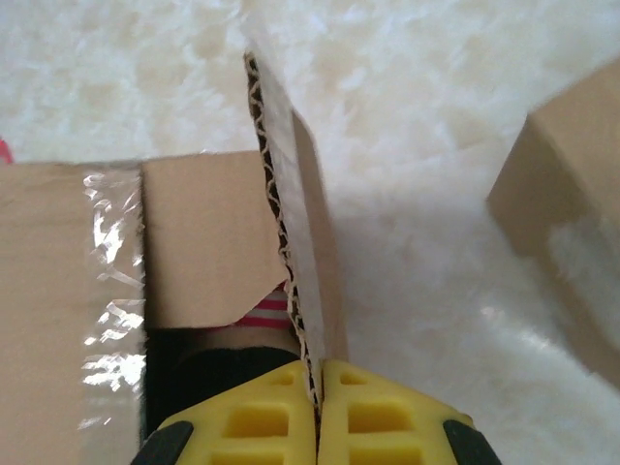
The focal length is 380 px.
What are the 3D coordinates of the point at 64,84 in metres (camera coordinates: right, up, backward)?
(-0.285, 0.176, -0.437)

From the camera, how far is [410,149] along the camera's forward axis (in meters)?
0.298

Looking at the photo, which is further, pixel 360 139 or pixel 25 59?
pixel 25 59

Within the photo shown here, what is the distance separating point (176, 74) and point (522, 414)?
1.375ft

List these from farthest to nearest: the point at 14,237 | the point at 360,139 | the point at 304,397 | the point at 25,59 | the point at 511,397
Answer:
1. the point at 25,59
2. the point at 360,139
3. the point at 511,397
4. the point at 14,237
5. the point at 304,397

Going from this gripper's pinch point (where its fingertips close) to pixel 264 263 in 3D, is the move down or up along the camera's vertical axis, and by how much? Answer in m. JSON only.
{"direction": "up", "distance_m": 0.026}

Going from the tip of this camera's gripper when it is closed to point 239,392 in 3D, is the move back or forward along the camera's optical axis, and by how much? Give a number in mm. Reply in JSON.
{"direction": "back", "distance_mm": 18}

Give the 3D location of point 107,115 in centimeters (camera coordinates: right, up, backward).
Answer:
(-22.1, 13.1, -41.1)

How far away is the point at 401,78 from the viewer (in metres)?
0.304

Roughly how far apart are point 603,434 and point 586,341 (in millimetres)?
94

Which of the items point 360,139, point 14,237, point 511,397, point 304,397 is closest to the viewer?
point 304,397

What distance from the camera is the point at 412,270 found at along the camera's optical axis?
0.291 metres

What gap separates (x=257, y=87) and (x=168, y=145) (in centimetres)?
33.7

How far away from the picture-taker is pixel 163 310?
141 mm

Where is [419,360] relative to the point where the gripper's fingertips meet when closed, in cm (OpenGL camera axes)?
(8.1, -5.8, -19.1)

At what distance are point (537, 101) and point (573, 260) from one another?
16.9cm

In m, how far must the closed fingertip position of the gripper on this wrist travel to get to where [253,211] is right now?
0.070

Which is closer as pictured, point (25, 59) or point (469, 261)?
point (469, 261)

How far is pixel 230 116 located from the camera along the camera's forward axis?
0.356 metres

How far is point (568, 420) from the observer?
250mm

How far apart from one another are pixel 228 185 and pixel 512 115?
0.759 ft

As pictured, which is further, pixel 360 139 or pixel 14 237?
pixel 360 139

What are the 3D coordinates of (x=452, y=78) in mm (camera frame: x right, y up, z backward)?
(110, 121, -291)

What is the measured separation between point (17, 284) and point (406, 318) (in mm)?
240

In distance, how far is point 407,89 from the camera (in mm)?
302

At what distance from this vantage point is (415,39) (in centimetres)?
30.3

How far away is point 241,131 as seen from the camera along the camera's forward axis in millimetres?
351
